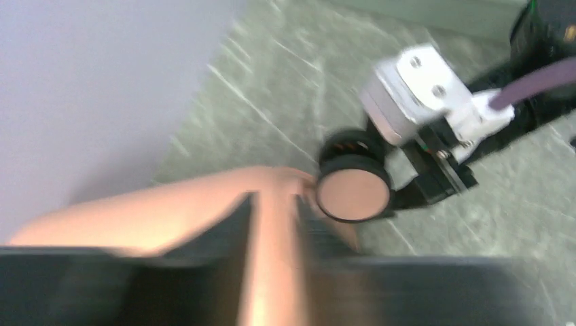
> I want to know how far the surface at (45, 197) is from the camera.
Approximately 16.4in.
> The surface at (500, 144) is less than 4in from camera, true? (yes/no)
No.
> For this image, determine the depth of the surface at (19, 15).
Approximately 12.1in.
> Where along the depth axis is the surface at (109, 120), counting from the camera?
Approximately 17.4in.
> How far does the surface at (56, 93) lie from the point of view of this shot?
Approximately 14.5in.
